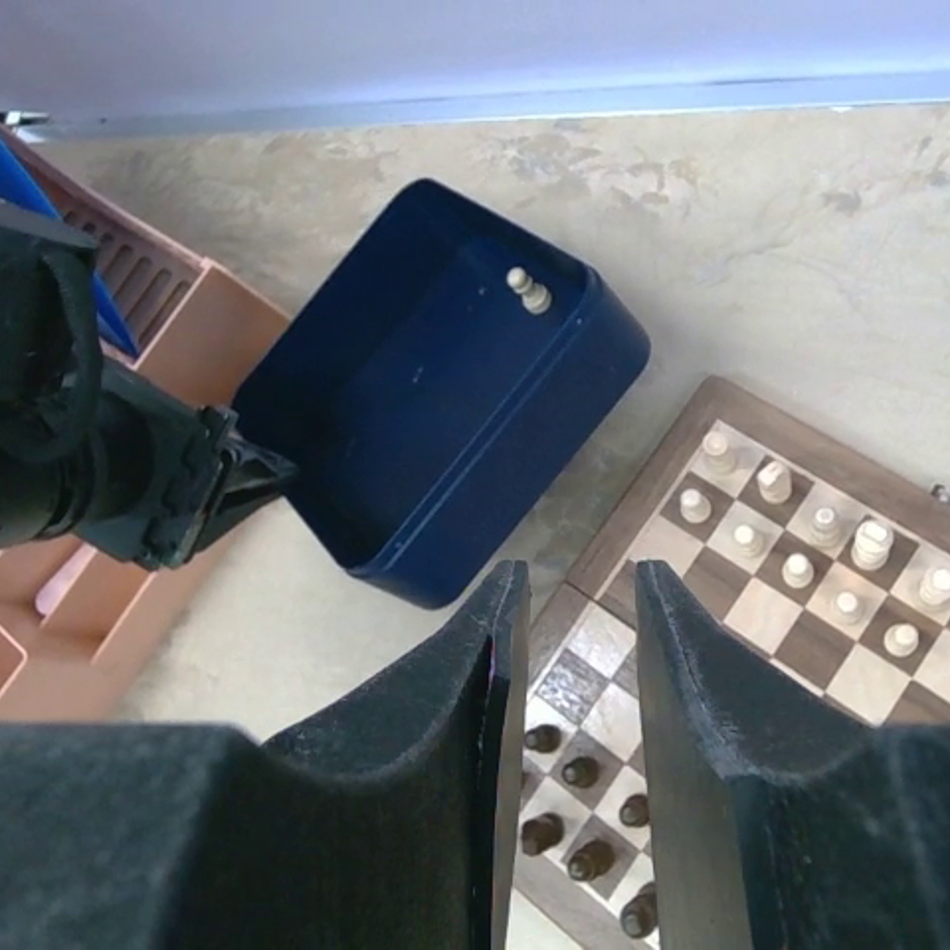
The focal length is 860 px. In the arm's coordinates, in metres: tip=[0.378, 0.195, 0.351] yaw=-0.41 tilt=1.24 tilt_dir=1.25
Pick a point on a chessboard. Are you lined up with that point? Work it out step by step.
Chessboard: pixel (927, 624)
Where the gripper would land if lowered vertically: (755, 717)
Error right in the image ≈ 0.089 m
Error up in the image ≈ 0.041 m
Image right, in the arm's axes = (cos(yaw), sin(yaw)) = (cos(-0.41), sin(-0.41)) = (0.917, -0.399)
Image up, in the arm's axes = (-sin(yaw), cos(yaw)) = (0.399, 0.917)
Move = error right × image right + error up × image up = 0.089 × (0.917, -0.399) + 0.041 × (0.399, 0.917) = (0.098, 0.002) m
Goal = tip + move = (0.378, 0.195) + (0.098, 0.002) = (0.476, 0.197) m
Length of the move = √(0.098² + 0.002²) = 0.098 m
Lined up (within 0.02 m)? 0.098 ≥ 0.02, so no
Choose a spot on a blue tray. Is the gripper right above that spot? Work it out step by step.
Blue tray: pixel (430, 396)
Where the gripper would land if lowered vertically: (755, 717)
Error right in the image ≈ -0.177 m
Error up in the image ≈ 0.187 m
Image right, in the arm's axes = (cos(yaw), sin(yaw)) = (cos(-0.41), sin(-0.41)) = (0.917, -0.399)
Image up, in the arm's axes = (-sin(yaw), cos(yaw)) = (0.399, 0.917)
Move = error right × image right + error up × image up = -0.177 × (0.917, -0.399) + 0.187 × (0.399, 0.917) = (-0.088, 0.242) m
Goal = tip + move = (0.378, 0.195) + (-0.088, 0.242) = (0.290, 0.437) m
Length of the move = √((-0.088)² + 0.242²) = 0.258 m
Lined up (within 0.02 m)? 0.258 ≥ 0.02, so no
